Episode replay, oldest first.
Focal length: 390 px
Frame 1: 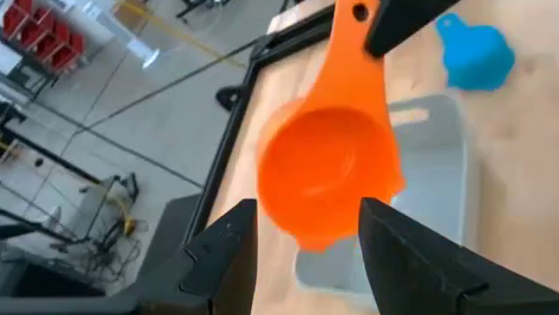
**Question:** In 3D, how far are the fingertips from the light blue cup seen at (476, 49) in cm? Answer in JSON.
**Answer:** {"estimate_cm": 38.3}

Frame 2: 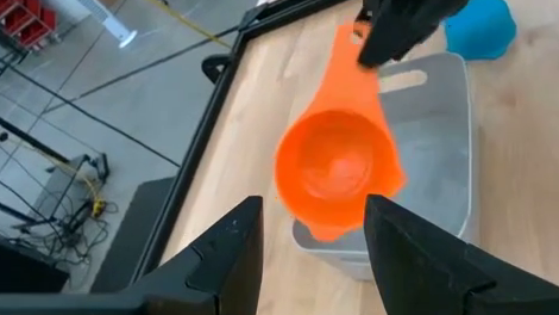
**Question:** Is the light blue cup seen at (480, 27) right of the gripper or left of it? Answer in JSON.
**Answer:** {"estimate": "right"}

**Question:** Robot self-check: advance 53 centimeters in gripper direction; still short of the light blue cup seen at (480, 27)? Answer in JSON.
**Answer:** {"estimate": false}

